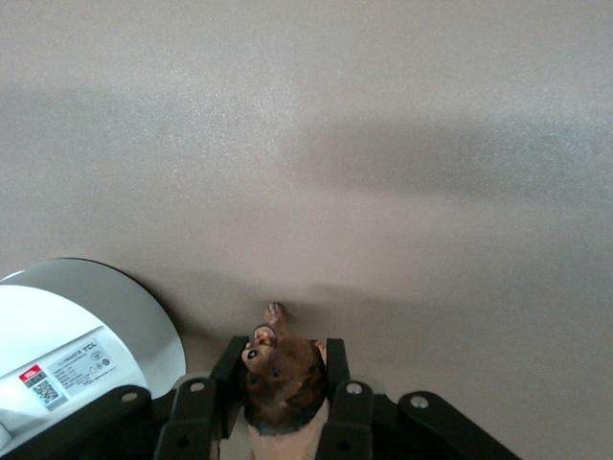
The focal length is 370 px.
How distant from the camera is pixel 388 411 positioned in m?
0.114

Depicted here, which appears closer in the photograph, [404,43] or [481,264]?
[404,43]

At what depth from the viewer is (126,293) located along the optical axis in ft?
0.607

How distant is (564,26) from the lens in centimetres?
14.9

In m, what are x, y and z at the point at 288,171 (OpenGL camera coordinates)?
(-0.010, 0.030, -0.175)

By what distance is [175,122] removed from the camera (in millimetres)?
174

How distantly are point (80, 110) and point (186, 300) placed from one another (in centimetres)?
10.7

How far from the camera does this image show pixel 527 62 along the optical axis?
0.153 m

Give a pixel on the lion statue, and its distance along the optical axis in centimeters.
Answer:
(283,379), 13.1 centimeters

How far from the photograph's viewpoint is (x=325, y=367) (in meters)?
0.144

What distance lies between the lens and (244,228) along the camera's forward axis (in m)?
0.184

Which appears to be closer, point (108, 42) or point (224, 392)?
point (224, 392)

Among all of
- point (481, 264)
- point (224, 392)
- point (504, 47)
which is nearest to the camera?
point (224, 392)

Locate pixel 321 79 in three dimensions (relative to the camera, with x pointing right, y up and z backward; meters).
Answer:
(0.005, 0.068, -0.163)

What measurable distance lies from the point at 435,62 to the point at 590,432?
0.204 m

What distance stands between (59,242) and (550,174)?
0.244 meters

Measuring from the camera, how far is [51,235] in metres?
0.196

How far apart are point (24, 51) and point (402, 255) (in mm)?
203
